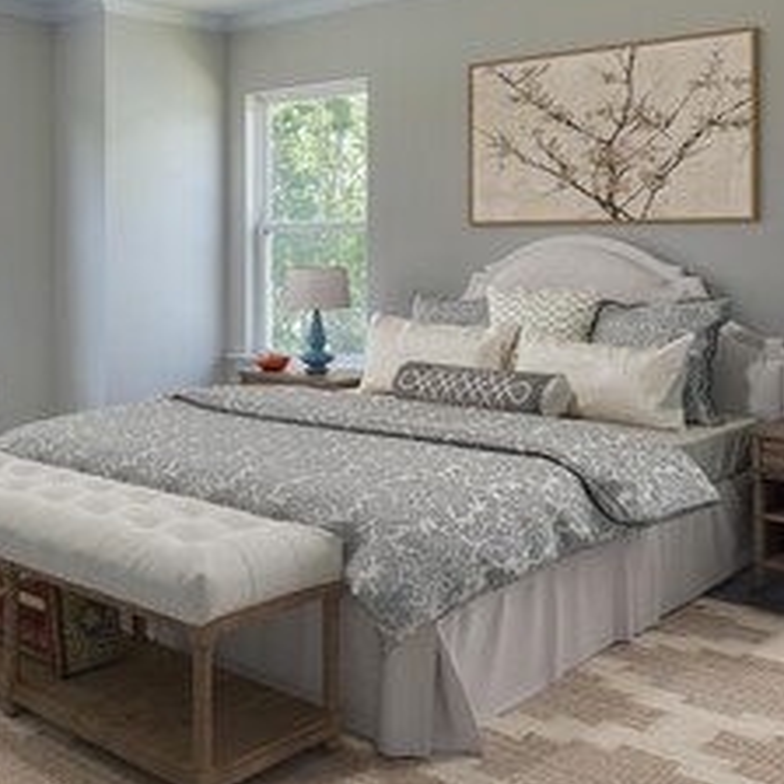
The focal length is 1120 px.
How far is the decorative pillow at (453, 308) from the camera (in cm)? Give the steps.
Edges: (410, 309), (487, 311)
Physical size ≈ 34.4 cm
Apparent size = √((487 − 410)² + (311 − 309)²) = 77 px
Depth = focal length × physical size ÷ apparent size = 1120 × 34.4 ÷ 77 = 500.4 cm
